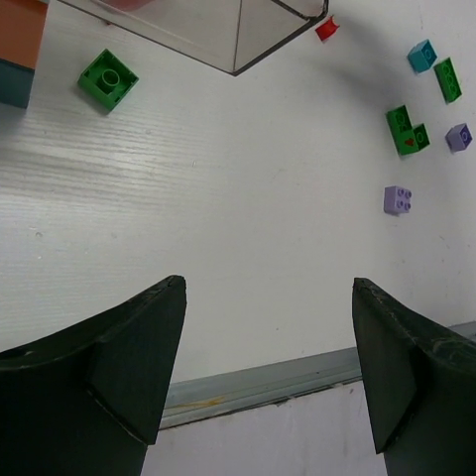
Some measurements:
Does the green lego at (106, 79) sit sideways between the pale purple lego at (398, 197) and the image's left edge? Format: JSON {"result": "yes"}
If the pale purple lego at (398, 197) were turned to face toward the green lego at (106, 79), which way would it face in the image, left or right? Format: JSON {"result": "left"}
